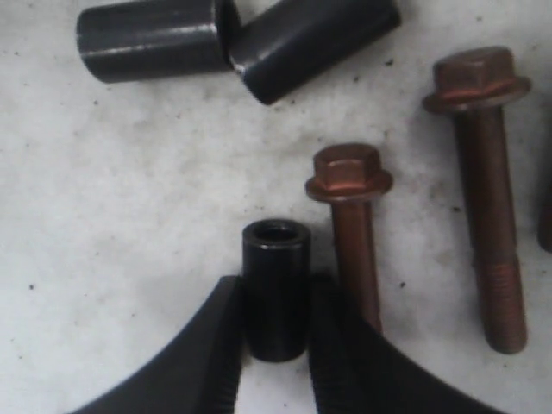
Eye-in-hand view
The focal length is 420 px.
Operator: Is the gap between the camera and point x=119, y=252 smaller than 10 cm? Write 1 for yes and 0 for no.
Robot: 0
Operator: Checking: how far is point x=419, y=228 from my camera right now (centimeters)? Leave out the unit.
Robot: 10.8
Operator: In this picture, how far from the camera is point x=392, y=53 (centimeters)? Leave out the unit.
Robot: 9.7
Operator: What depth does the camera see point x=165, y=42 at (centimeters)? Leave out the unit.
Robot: 9.1
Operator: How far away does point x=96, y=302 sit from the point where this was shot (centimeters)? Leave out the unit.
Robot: 13.7
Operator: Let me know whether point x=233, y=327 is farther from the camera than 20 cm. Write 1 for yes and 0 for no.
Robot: 0
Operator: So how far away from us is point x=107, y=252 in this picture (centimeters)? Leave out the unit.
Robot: 13.0
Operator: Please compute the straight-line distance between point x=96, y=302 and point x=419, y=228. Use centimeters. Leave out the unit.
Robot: 10.2
